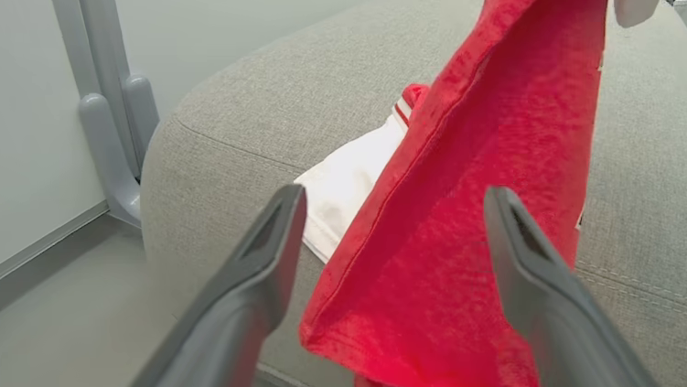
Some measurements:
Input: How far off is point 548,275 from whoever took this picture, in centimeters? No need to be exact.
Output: Point 548,275 sits about 8cm away.
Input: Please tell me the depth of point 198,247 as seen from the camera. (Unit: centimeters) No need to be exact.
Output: Depth: 40cm.
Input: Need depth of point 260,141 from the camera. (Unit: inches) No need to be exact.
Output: 15in, roughly.
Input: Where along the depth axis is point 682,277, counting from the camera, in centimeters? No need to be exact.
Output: Roughly 26cm from the viewpoint.
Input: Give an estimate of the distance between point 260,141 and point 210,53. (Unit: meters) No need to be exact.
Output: Close to 0.50m.
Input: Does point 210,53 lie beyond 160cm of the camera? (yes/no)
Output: no
